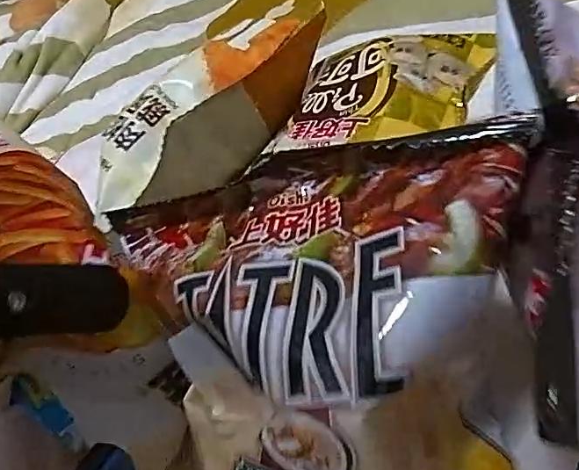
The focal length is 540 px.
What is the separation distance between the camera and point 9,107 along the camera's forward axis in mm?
770

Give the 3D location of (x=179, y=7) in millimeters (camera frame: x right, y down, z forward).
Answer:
(-180, -364, 794)

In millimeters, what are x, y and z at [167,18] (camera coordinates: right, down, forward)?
(-197, -343, 787)

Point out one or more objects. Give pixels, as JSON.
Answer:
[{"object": "TATRE bag", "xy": [314, 316]}]

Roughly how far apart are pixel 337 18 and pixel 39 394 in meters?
0.513

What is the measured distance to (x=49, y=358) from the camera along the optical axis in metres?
0.134

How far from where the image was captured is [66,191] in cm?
15.4

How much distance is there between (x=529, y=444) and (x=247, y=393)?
0.310 ft

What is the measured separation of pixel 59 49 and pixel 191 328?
83.6 centimetres

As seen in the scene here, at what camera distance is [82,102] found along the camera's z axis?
723 mm

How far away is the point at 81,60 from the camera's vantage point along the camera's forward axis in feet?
2.688

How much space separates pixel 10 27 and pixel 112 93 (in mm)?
397

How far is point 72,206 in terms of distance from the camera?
0.151 metres

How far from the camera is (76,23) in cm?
83.9

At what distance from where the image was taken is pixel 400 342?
0.341 ft
